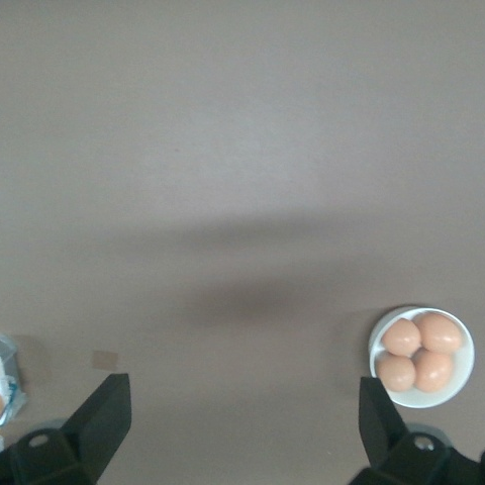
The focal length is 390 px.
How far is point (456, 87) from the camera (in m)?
0.445
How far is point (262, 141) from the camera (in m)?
0.440
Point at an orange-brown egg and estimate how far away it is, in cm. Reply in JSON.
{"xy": [441, 333], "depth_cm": 43.5}
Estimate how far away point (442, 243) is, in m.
0.469
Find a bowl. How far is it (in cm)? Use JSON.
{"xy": [418, 399], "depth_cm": 45.2}
